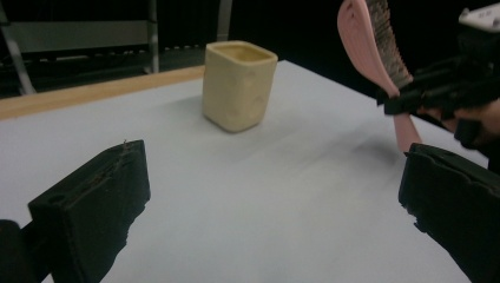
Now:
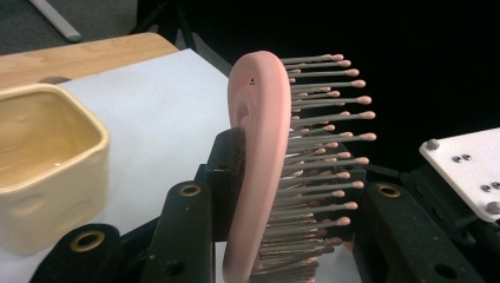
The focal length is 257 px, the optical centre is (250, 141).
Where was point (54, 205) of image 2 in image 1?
[254, 89]
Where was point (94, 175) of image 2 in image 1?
[269, 78]
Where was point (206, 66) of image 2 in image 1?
[299, 68]
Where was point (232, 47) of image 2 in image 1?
hidden
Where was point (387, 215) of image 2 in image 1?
on the gripper
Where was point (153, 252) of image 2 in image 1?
on the gripper
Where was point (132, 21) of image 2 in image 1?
hidden
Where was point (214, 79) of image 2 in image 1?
[306, 74]
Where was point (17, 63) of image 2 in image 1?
[190, 71]
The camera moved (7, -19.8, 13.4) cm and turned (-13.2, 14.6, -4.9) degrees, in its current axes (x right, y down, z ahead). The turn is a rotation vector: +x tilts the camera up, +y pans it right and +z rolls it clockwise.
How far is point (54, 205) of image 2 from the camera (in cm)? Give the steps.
In image 1: (254, 89)
Lens distortion: small
Without the rotation = (254, 89) rotated by (13.2, -14.6, 4.9) degrees = (192, 18)
Shift in y = 18 - 205 = -187 px
Pixels from centre = 18 - 141 = -123 px
Depth = (focal length * move down - pixels from centre * move ahead) / shift = (257 * (-19.8) - (-123) * 13.4) / (-187) = (-5088.6 - (-1648.2)) / (-187) = -3440.4 / (-187) = 18.4 cm
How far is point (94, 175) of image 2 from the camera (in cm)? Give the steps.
In image 1: (269, 78)
Lens distortion: small
Without the rotation = (269, 78) rotated by (13.2, -14.6, 4.9) degrees = (210, 8)
Shift in y = 8 - 175 = -167 px
Pixels from centre = 8 - 141 = -133 px
Depth = (focal length * move down - pixels from centre * move ahead) / shift = (257 * (-19.8) - (-133) * 13.4) / (-167) = (-5088.6 - (-1782.2)) / (-167) = -3306.4 / (-167) = 19.8 cm
